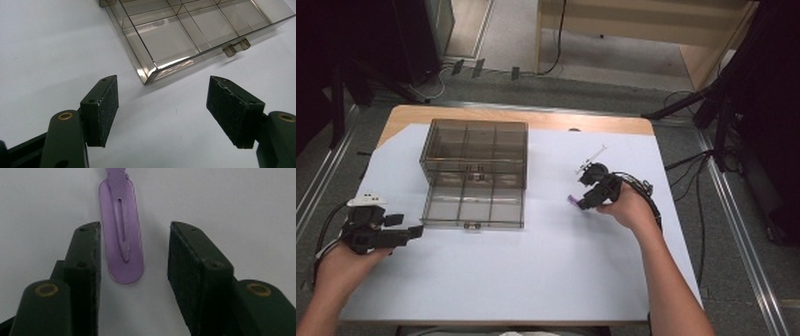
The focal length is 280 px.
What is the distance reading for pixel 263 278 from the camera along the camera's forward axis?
0.418ft

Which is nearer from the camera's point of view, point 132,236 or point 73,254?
point 73,254

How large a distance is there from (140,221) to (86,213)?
0.024 metres

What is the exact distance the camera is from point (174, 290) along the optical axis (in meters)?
0.095

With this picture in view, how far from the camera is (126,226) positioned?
11.5 centimetres

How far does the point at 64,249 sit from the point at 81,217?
0.016 metres

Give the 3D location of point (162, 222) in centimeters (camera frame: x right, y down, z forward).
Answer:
(0.6, -1.3, 12.1)

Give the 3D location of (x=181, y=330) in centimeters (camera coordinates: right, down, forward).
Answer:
(1.4, 3.3, 12.5)

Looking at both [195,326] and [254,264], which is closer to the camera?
[195,326]

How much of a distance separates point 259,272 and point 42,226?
0.096m

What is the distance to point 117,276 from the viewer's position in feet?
0.387

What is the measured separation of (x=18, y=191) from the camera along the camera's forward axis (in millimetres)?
114

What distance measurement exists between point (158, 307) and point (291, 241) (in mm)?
64

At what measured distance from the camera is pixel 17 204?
11.5 cm

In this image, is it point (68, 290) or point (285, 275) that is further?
point (285, 275)

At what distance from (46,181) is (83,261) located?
0.194ft

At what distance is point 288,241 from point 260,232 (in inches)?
0.50

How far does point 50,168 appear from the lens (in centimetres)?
11.5

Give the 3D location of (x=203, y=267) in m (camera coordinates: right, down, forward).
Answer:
(0.014, 0.004, 0.074)

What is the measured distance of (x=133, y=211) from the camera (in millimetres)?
115

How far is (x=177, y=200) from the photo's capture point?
0.121m
